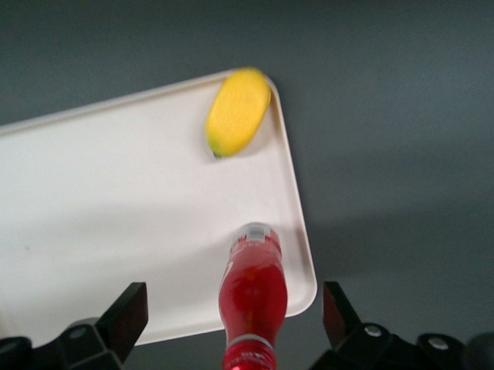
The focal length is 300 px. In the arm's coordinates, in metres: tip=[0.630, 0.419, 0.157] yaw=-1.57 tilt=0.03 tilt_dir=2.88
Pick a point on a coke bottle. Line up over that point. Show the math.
Coke bottle: at (253, 285)
Spot straight below the gripper: (243, 208)
Gap right in the picture ≈ 0.011 m
Gap up in the picture ≈ -0.020 m
Picture right, in the arm's axes = (cos(yaw), sin(yaw)) = (cos(-1.57), sin(-1.57)) = (0.001, -1.000)
Picture up, in the arm's axes = (-sin(yaw), cos(yaw)) = (1.000, 0.001)
Move = gap right × picture right + gap up × picture up = 0.011 × (0.001, -1.000) + (-0.020) × (1.000, 0.001) = (-0.020, -0.011) m
Target = tip + move = (0.630, 0.419) + (-0.020, -0.011) = (0.610, 0.408) m
Length of the move = √((-0.020)² + (-0.011)²) = 0.023 m
Lined up already (within 0.02 m)? 0.023 ≥ 0.02, so no
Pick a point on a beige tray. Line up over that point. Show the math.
Beige tray: at (116, 193)
Spot straight below the gripper: (243, 208)
Gap right in the picture ≈ -0.138 m
Gap up in the picture ≈ 0.020 m
Picture right, in the arm's axes = (cos(yaw), sin(yaw)) = (cos(-1.57), sin(-1.57)) = (0.001, -1.000)
Picture up, in the arm's axes = (-sin(yaw), cos(yaw)) = (1.000, 0.001)
Move = gap right × picture right + gap up × picture up = -0.138 × (0.001, -1.000) + 0.020 × (1.000, 0.001) = (0.020, 0.138) m
Target = tip + move = (0.630, 0.419) + (0.020, 0.138) = (0.650, 0.557) m
Length of the move = √(0.020² + 0.138²) = 0.139 m
Lined up already (within 0.02 m)? 0.139 ≥ 0.02, so no
